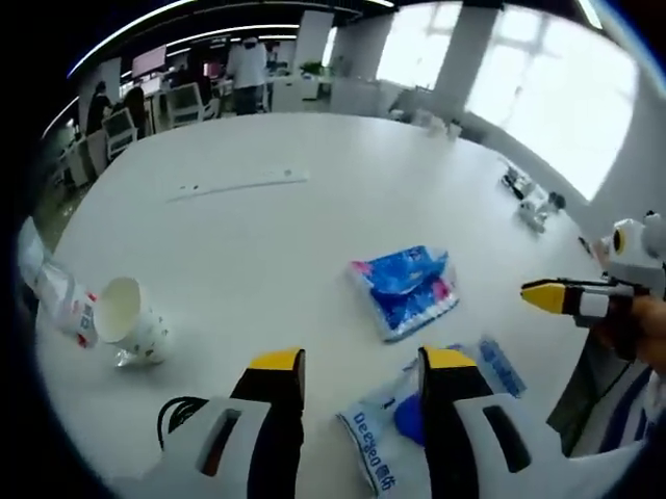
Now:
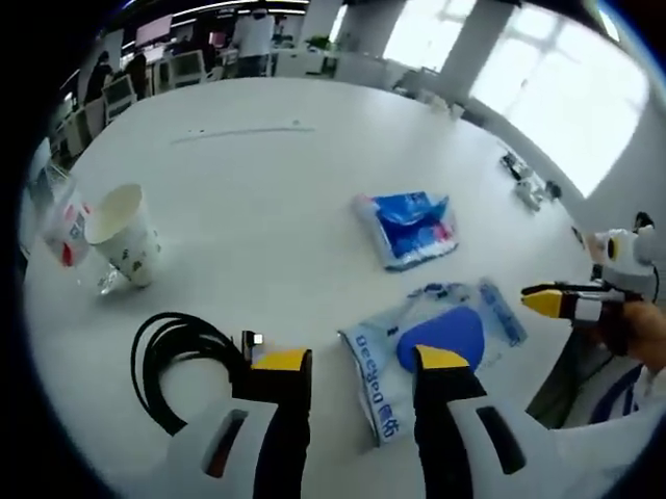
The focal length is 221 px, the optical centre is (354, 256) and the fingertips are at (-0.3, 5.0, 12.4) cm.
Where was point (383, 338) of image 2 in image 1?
[380, 411]
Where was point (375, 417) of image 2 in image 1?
[373, 477]
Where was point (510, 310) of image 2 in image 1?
[509, 364]
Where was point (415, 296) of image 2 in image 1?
[411, 368]
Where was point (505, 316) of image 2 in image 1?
[504, 371]
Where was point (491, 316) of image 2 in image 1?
[490, 372]
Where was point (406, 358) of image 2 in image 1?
[402, 426]
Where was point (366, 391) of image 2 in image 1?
[364, 459]
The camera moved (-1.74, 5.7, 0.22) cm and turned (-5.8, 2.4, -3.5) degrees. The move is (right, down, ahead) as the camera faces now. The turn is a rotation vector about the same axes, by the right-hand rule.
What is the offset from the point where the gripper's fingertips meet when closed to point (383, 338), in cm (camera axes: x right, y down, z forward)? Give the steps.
Match in image 1: (380, 411)
Lens distortion: too large to triangulate
Depth by eye ~ 17.8 cm
Right of the camera ~ 2.5 cm
Down from the camera ~ 7.0 cm
Offset = (right, down, depth) - fingertips = (2.5, 7.0, 17.8) - (-0.3, 5.0, 12.4) = (2.8, 2.0, 5.4) cm
If I closed now, would that point be between the fingertips? no
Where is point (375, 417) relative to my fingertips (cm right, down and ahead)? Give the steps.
Match in image 1: (373, 477)
Lens distortion: too large to triangulate
Depth by eye ~ 13.5 cm
Right of the camera ~ 1.6 cm
Down from the camera ~ 12.2 cm
Offset = (right, down, depth) - fingertips = (1.6, 12.2, 13.5) - (-0.3, 5.0, 12.4) = (1.9, 7.2, 1.1) cm
If I closed now, would that point be between the fingertips? no
